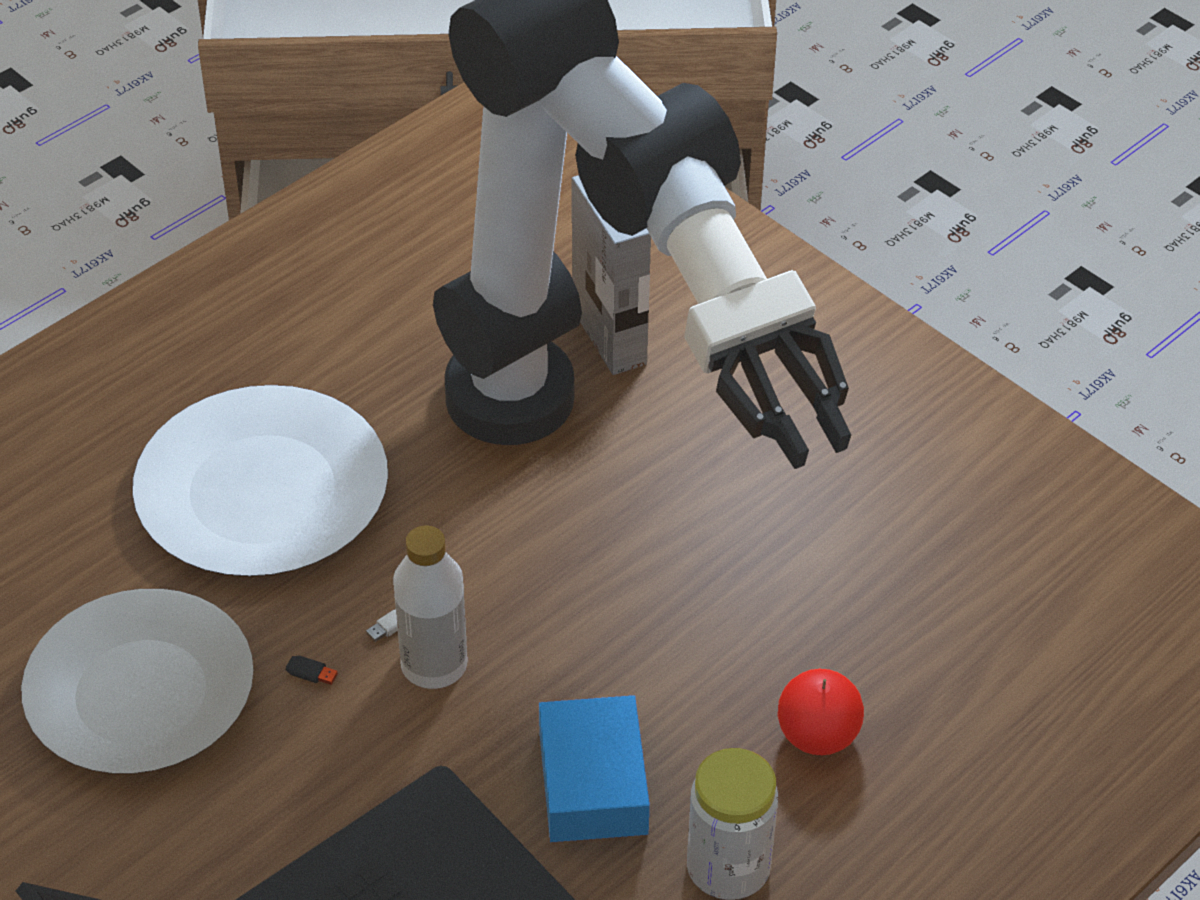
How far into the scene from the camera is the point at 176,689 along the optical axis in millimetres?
1956

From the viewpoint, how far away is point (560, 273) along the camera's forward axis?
2071 millimetres

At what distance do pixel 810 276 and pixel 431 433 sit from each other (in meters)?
0.401

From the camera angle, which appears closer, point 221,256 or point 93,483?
point 93,483

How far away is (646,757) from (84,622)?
0.472 meters

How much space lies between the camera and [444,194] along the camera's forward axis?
236.2 centimetres

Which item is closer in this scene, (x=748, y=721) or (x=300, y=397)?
(x=748, y=721)

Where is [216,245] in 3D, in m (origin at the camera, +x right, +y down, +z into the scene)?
(-0.364, -0.194, 2.312)

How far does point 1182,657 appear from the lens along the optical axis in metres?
1.990

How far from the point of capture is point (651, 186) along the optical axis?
1843 mm

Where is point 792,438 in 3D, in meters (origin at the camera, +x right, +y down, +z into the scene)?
(0.140, -0.008, 1.768)

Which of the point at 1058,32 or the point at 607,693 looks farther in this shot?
the point at 1058,32

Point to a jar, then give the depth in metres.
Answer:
[732,823], 1.755 metres

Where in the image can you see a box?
[611,284]

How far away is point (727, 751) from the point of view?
1782 mm

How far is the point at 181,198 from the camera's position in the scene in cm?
346.0

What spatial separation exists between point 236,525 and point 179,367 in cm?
20.3

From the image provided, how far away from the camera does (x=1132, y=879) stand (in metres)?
1.847

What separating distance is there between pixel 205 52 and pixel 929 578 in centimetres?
115.4
